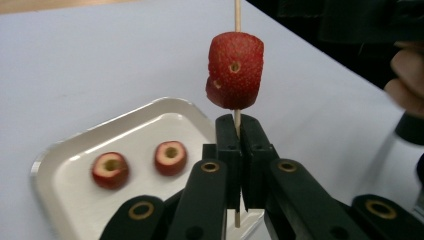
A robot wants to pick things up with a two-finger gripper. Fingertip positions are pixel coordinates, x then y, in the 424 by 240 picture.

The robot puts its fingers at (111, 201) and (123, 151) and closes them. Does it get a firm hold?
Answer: Yes

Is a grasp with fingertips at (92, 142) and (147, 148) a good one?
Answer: No

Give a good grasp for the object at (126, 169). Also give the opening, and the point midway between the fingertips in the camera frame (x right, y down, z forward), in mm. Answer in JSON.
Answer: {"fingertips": [[78, 186], [141, 165]], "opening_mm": 50, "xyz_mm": [-85, 46, 183]}

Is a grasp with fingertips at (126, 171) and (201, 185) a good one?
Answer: No

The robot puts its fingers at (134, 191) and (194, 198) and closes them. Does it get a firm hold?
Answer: No

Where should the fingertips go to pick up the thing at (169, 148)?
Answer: [[142, 159], [196, 167]]

